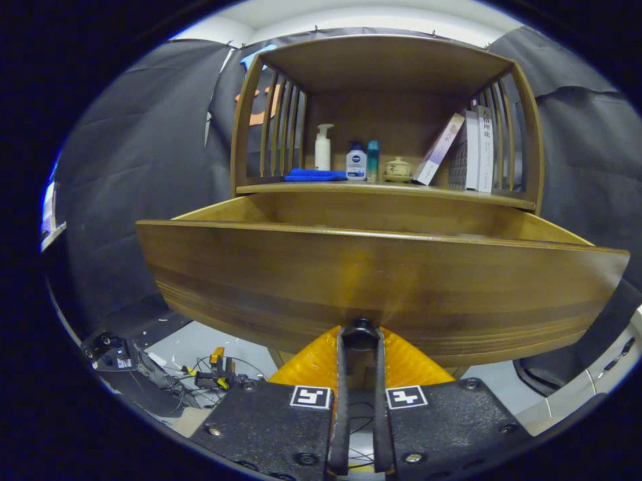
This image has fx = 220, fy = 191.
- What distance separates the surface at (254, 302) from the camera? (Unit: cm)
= 15.3
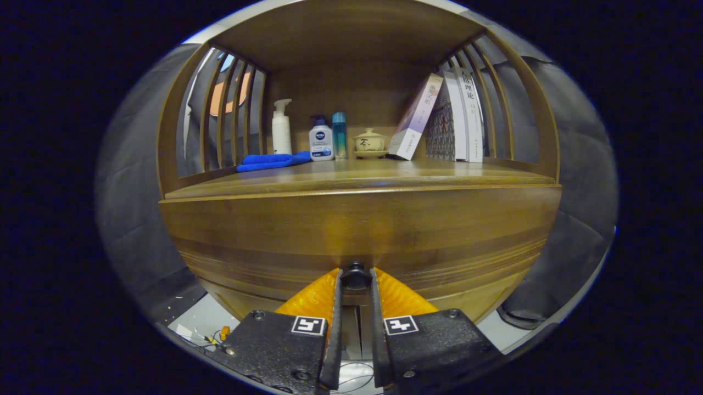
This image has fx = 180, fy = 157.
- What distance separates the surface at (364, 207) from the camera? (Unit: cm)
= 12.3
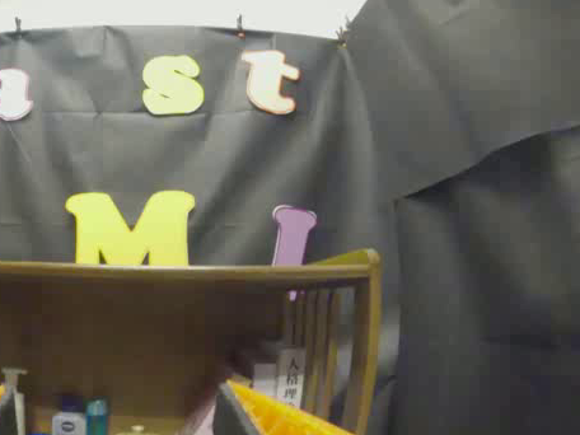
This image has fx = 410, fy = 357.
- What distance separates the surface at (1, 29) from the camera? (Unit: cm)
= 111.3
